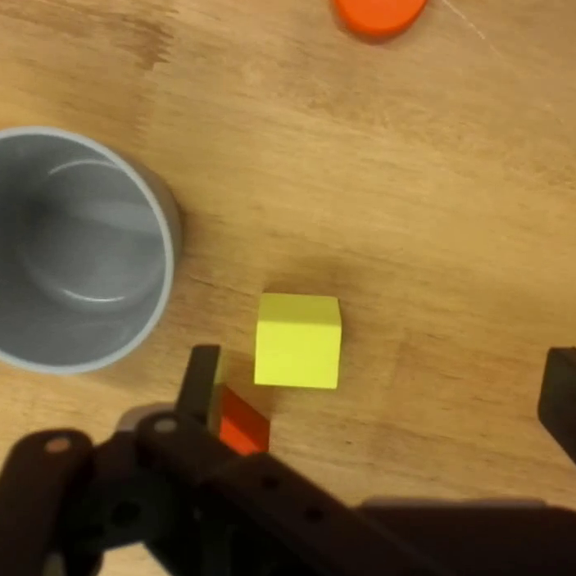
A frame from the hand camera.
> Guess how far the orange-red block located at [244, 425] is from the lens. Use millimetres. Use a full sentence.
The orange-red block located at [244, 425] lies at roughly 258 millimetres from the camera.
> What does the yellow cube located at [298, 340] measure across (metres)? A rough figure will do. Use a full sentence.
A grasp on the yellow cube located at [298, 340] requires a jaw opening of about 0.03 metres.
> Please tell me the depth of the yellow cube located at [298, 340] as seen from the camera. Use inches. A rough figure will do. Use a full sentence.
The camera sees the yellow cube located at [298, 340] at a depth of 9 inches.
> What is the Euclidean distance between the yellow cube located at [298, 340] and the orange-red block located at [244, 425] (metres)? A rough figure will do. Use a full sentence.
The direct distance between the yellow cube located at [298, 340] and the orange-red block located at [244, 425] works out to 0.05 metres.
